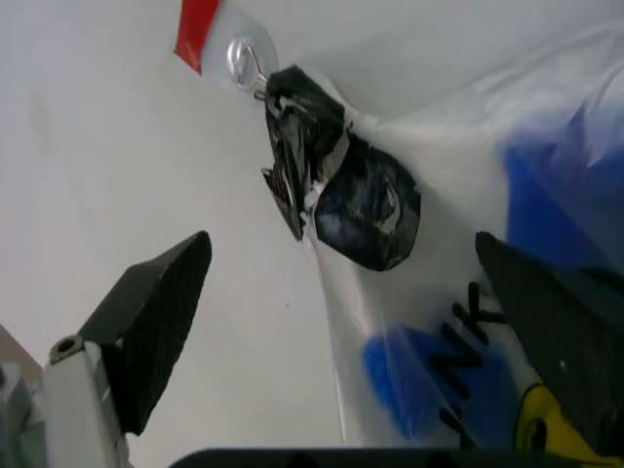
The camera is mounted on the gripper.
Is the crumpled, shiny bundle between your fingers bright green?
No, it's black.
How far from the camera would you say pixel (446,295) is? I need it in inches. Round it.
7 in.
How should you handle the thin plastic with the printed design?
Pinch it firmly but lift it slowly, since thin plastic can slip or tear.
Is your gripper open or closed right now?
Your gripper is open, with its two fingers spread wide apart.
